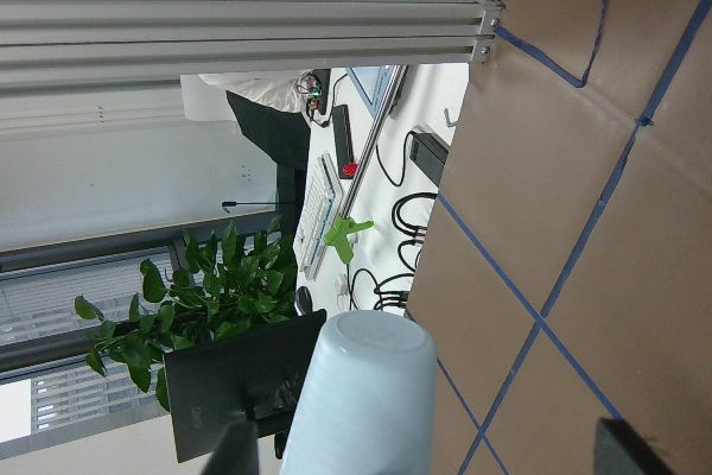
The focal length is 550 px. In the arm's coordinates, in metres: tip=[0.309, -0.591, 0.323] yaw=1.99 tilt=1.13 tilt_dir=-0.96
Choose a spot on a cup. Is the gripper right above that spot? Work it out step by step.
Cup: at (357, 413)
Spot straight below the gripper: right of the picture
Offset right in the picture ≈ -0.089 m
Offset up in the picture ≈ -0.052 m
Picture right, in the arm's axes = (cos(yaw), sin(yaw)) = (cos(1.99), sin(1.99)) = (-0.407, 0.913)
Picture up, in the arm's axes = (-sin(yaw), cos(yaw)) = (-0.913, -0.407)
Move = offset right × picture right + offset up × picture up = -0.089 × (-0.407, 0.913) + (-0.052) × (-0.913, -0.407) = (0.084, -0.060) m
New position = tip + move = (0.309, -0.591) + (0.084, -0.060) = (0.393, -0.651) m
Distance to move = √(0.084² + (-0.060)²) = 0.103 m
Lined up (within 0.02 m)? 0.103 ≥ 0.02, so no
